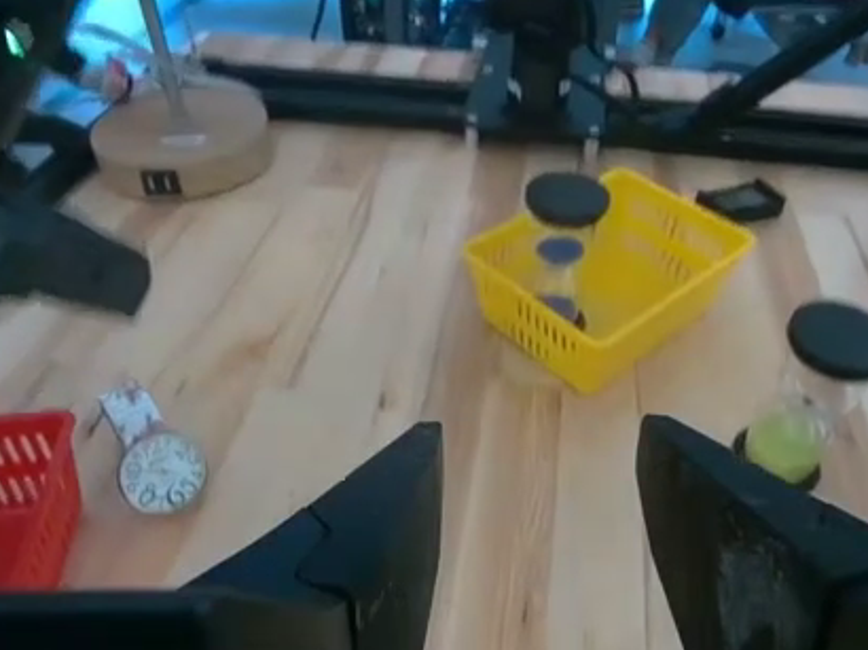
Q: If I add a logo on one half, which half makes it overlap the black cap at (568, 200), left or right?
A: right
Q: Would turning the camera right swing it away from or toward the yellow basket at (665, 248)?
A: toward
